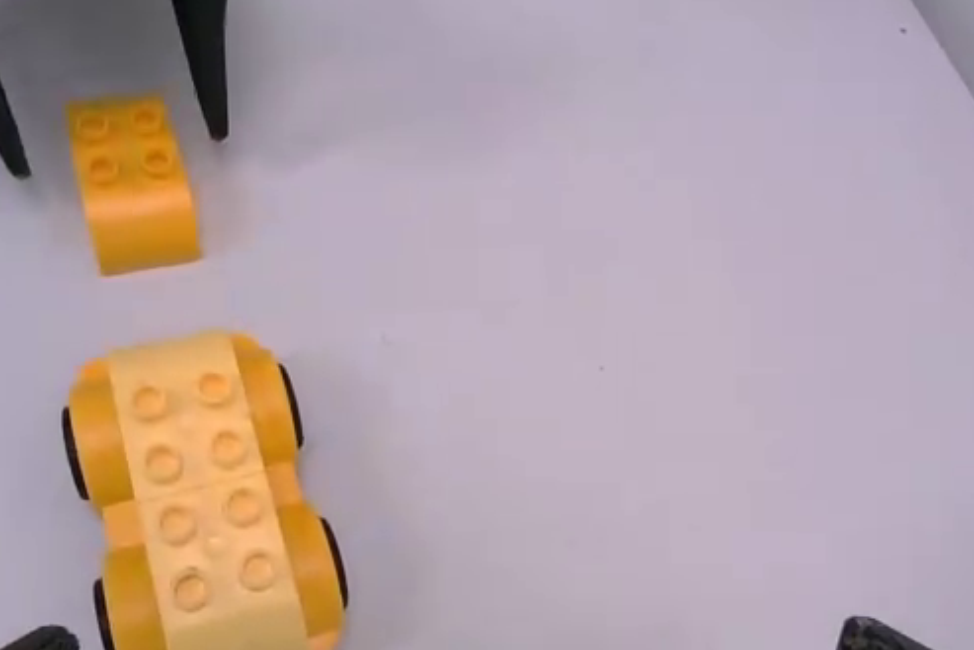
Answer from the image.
Planning a pinch grasp on the block seen at (x=125, y=155): how wide is it?
31 mm
how long is the block seen at (x=125, y=155) actually, not in the image
53 mm
Checking: how far is the block seen at (x=125, y=155) from my camera right now?
237 mm
